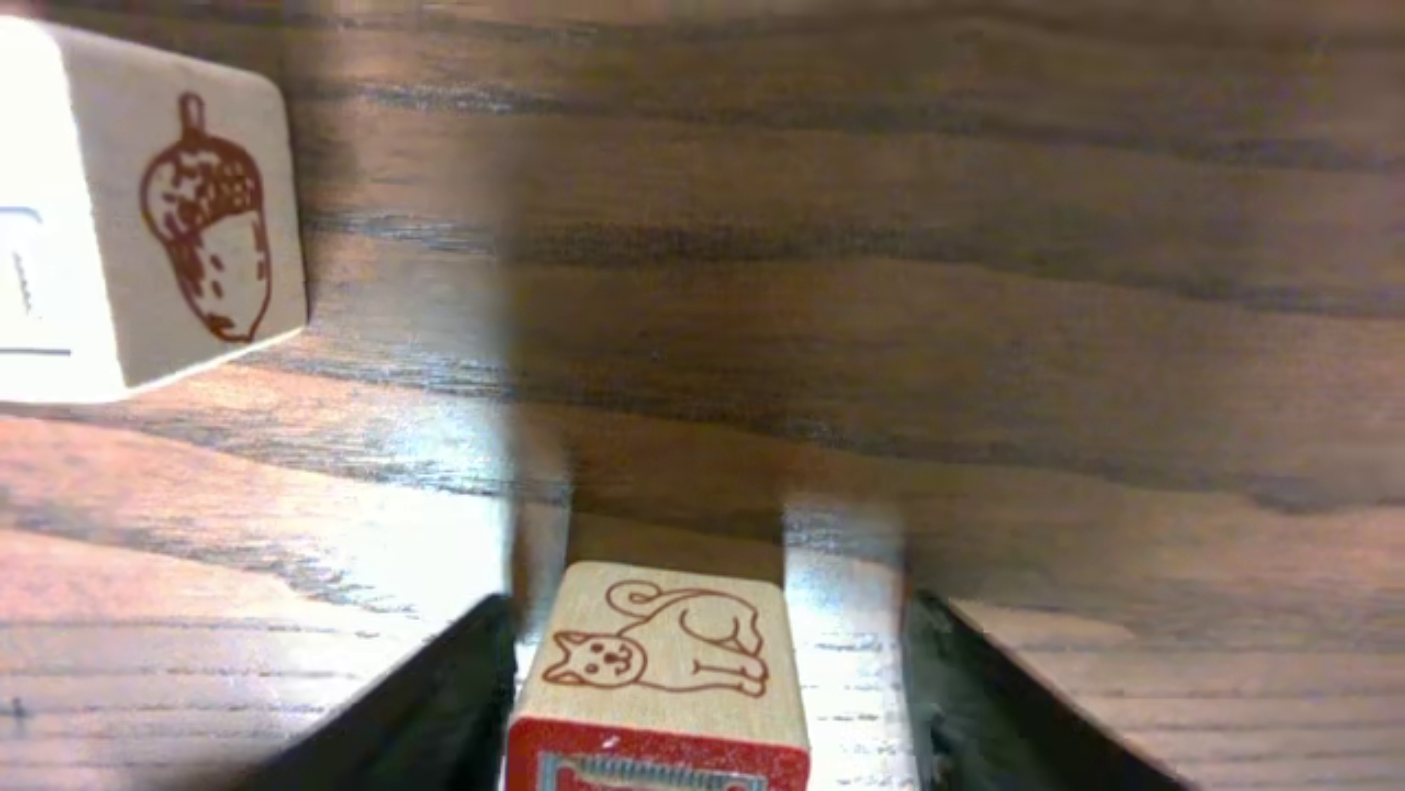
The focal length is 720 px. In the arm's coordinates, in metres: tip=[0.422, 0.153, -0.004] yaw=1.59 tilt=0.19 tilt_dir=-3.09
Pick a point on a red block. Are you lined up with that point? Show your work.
Red block: at (666, 658)
Where the gripper would land: (695, 632)
Offset right in the image ~ -0.003 m
Offset up in the image ~ 0.009 m (measured parallel to the ground, though from here the point appears below the landing spot)
Image right, in the arm's axes = (cos(yaw), sin(yaw)) = (cos(1.59), sin(1.59)) = (-0.019, 1.000)
Image up, in the arm's axes = (-sin(yaw), cos(yaw)) = (-1.000, -0.019)
Move = offset right * image right + offset up * image up = -0.003 * (-0.019, 1.000) + 0.009 * (-1.000, -0.019) = (-0.009, -0.003) m
New position = tip + move = (0.422, 0.153) + (-0.009, -0.003) = (0.413, 0.150) m
Distance to move = sqrt((-0.009)**2 + (-0.003)**2) = 0.009 m
Lined up (within 0.02 m)? 0.009 < 0.02, so yes
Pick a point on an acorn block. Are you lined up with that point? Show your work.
Acorn block: at (135, 209)
Where the gripper would land: (695, 632)
Offset right in the image ~ -0.048 m
Offset up in the image ~ 0.057 m
Image right, in the arm's axes = (cos(yaw), sin(yaw)) = (cos(1.59), sin(1.59)) = (-0.019, 1.000)
Image up, in the arm's axes = (-sin(yaw), cos(yaw)) = (-1.000, -0.019)
Move = offset right * image right + offset up * image up = -0.048 * (-0.019, 1.000) + 0.057 * (-1.000, -0.019) = (-0.056, -0.049) m
New position = tip + move = (0.422, 0.153) + (-0.056, -0.049) = (0.366, 0.104) m
Distance to move = sqrt((-0.056)**2 + (-0.049)**2) = 0.074 m
Lined up (within 0.02 m)? 0.074 >= 0.02, so no
